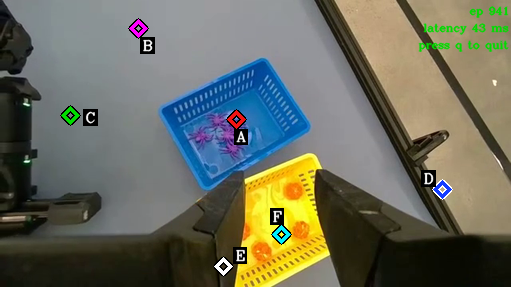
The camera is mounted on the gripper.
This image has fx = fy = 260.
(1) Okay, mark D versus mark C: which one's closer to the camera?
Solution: mark C
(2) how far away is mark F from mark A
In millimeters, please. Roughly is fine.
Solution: 165
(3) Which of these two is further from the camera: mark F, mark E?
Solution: mark F
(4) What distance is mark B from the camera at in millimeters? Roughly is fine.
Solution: 379
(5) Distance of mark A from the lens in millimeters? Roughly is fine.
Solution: 364
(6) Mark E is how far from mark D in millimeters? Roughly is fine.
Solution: 1619
